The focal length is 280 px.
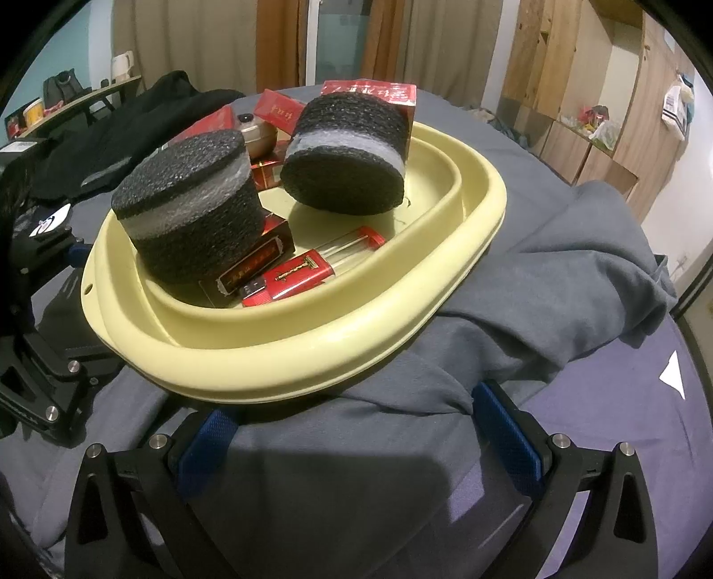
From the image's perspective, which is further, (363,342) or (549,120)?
(549,120)

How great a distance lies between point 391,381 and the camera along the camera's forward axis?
93 mm

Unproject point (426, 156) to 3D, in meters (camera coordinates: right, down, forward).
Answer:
(0.053, -0.101, 0.179)

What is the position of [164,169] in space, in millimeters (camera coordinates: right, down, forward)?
(-72, -47, 78)

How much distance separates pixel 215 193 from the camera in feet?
0.28

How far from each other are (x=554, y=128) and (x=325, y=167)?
1.97 meters

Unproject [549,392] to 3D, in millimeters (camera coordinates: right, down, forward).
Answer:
(98, 49, 107)

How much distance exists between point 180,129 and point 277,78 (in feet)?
4.19

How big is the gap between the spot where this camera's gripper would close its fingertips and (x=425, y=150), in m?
0.16

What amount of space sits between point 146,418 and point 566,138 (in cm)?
202.7

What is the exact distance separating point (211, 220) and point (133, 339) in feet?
0.17

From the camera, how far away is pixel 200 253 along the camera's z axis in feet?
0.31

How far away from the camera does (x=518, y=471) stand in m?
0.06

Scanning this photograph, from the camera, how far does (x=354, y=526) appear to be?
0.225 ft

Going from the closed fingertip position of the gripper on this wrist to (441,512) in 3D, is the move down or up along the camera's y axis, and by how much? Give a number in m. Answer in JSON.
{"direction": "down", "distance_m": 0.045}

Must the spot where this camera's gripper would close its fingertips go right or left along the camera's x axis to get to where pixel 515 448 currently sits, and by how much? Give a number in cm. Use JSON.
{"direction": "right", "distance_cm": 5.0}

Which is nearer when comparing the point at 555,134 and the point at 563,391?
the point at 563,391

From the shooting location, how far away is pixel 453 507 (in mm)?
75

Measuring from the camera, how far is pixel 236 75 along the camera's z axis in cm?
105.5

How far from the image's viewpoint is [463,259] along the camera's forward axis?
0.09 meters

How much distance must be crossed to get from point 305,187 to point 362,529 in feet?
0.50

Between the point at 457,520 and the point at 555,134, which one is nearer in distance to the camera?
the point at 457,520

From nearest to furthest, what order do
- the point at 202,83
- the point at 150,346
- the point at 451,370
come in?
1. the point at 150,346
2. the point at 451,370
3. the point at 202,83

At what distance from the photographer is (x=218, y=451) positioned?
76mm

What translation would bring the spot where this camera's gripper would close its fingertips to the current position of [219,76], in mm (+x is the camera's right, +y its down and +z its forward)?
(-727, -1216, 874)

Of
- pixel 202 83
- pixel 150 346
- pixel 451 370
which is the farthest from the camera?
pixel 202 83
